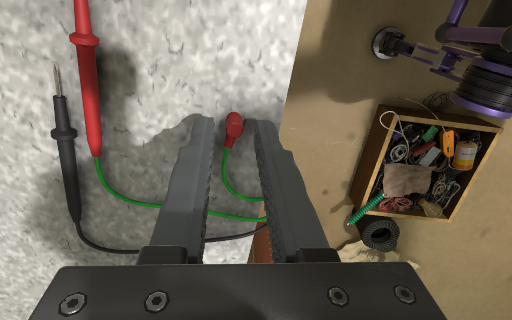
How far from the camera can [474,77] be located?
430mm

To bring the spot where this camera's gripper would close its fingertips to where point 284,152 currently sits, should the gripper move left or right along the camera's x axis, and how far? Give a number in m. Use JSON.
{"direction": "right", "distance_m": 0.027}

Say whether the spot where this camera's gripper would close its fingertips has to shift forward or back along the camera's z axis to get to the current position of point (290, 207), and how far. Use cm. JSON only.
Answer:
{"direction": "back", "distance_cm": 7.1}

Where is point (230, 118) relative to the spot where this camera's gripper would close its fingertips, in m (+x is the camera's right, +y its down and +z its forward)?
(-0.003, -0.008, 0.001)

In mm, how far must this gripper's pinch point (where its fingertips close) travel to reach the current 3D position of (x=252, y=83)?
31

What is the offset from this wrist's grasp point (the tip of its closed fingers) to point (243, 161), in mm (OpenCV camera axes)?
(4, 19, 26)

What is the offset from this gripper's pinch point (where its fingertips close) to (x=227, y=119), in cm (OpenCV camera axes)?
(-0.5, -0.7, 0.3)

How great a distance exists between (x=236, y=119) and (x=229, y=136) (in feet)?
0.037

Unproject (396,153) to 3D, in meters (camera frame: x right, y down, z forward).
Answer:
(0.448, -0.021, 0.873)

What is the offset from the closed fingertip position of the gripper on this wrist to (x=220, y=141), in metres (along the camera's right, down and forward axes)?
(-0.011, 0.005, 0.019)

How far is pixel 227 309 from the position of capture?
53mm

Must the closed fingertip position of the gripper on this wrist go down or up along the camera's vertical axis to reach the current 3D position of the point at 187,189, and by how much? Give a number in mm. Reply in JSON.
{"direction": "down", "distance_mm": 29}

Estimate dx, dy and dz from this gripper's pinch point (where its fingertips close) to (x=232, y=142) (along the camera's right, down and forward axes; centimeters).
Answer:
(-0.2, 0.7, 0.4)

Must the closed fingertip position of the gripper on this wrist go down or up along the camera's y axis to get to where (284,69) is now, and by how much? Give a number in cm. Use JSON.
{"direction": "up", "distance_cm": 3.7}

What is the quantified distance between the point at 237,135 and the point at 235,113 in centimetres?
1.6

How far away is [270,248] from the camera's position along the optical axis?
1.023 meters

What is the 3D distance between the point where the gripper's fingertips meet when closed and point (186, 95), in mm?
38

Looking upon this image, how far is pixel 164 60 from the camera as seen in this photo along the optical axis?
0.533ft

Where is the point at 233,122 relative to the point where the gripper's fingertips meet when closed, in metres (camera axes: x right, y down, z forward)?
(0.000, -0.004, -0.005)

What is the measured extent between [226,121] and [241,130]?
1.3cm
